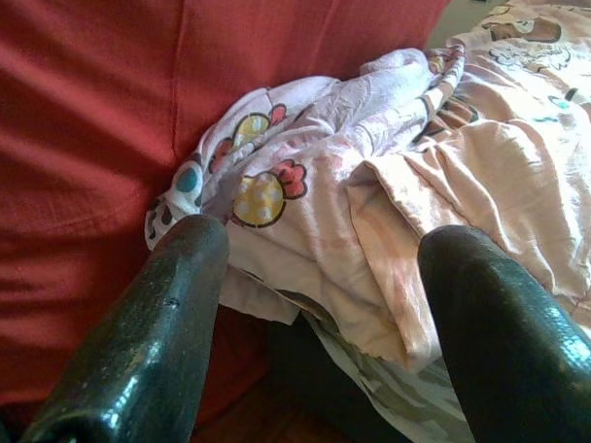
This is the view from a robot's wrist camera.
1. Which is the far one, the point at column 380, row 17 or the point at column 260, row 379? Reply in plain English.
When the point at column 380, row 17 and the point at column 260, row 379 are compared by camera distance, the farther is the point at column 260, row 379.
2. Which is the far one, the point at column 457, row 256 or the point at column 375, row 335? Reply in plain English.
When the point at column 457, row 256 and the point at column 375, row 335 are compared by camera distance, the farther is the point at column 375, row 335.
3. Which is the far one, the point at column 206, row 349 or the point at column 585, row 170? Reply in plain English.
When the point at column 206, row 349 and the point at column 585, row 170 are compared by camera distance, the farther is the point at column 585, row 170.
4. Work out how far the point at column 111, row 34 is from the camera's viewpoint. (in centimetres) Reply in plain English.
The depth of the point at column 111, row 34 is 29.0 cm.
